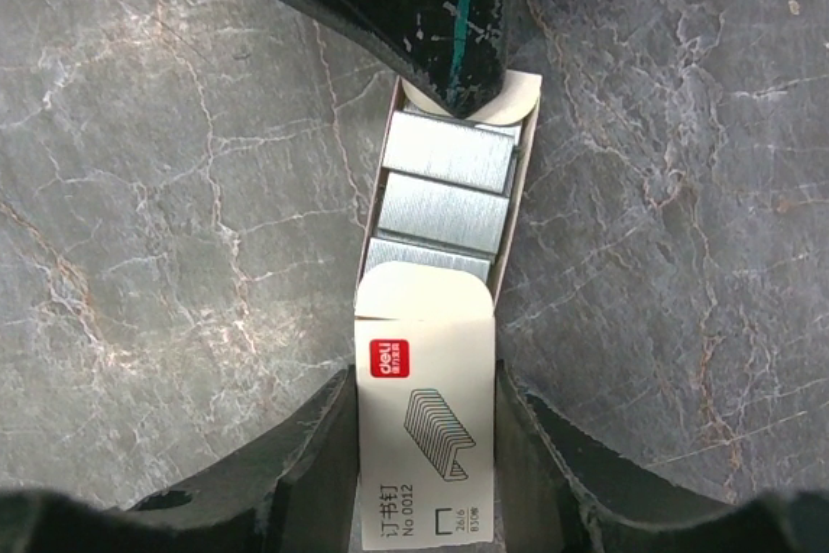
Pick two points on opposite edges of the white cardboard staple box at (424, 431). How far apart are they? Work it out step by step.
Real size ≈ 6.3 cm
Edge pixels: (424, 267), (424, 546)
Apparent size = 546 − 267 = 279 px
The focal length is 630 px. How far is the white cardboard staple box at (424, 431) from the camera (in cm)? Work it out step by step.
Depth = focal length × real size / apparent size = 630 × 6.3 / 279 = 14.2 cm
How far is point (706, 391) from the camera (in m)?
0.155
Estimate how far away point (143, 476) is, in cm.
15.7
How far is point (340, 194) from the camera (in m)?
0.147
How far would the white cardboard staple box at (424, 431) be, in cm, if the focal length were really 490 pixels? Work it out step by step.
Depth = focal length × real size / apparent size = 490 × 6.3 / 279 = 11.1 cm
